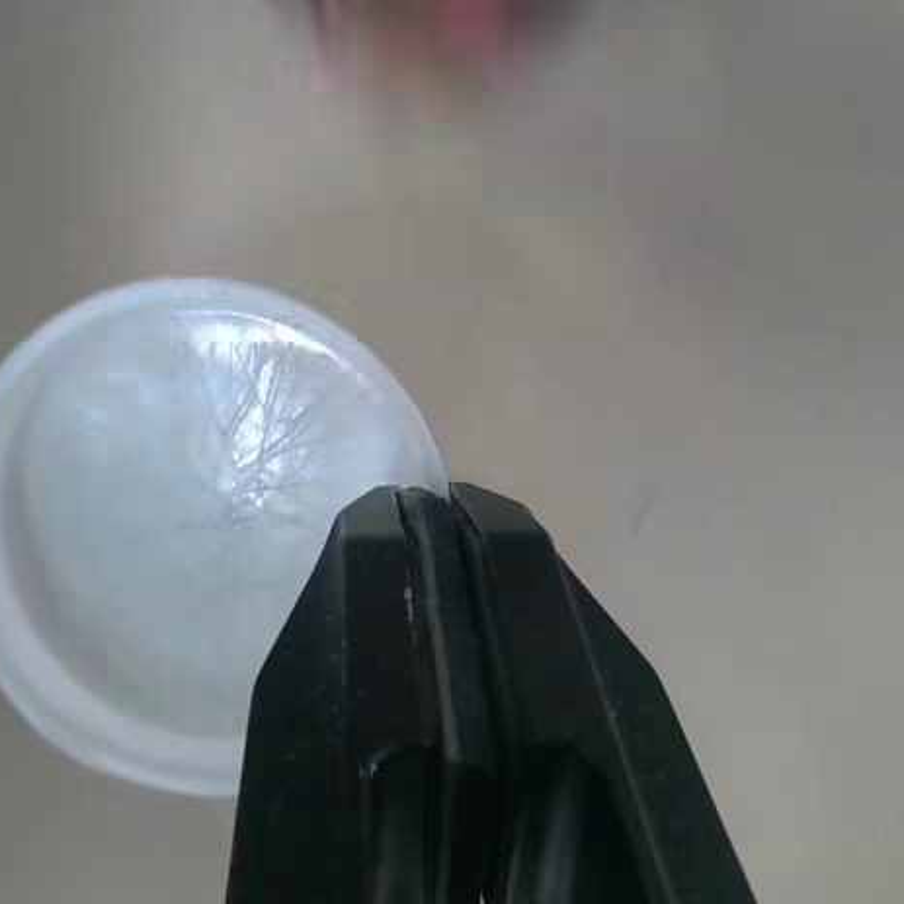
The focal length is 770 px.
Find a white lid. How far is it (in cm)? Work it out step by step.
Pixel: (159, 459)
Edge pixels: (23, 713), (306, 308)
Size in pixels = sqrt((306 - 23)^2 + (713 - 308)^2) = 494 px
True size: about 6.7 cm
Depth = focal length * true size / size in pixels = 770 * 6.7 / 494 = 10.4 cm
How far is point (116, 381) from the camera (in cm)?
10.6
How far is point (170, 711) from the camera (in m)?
0.104
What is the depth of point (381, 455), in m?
0.108
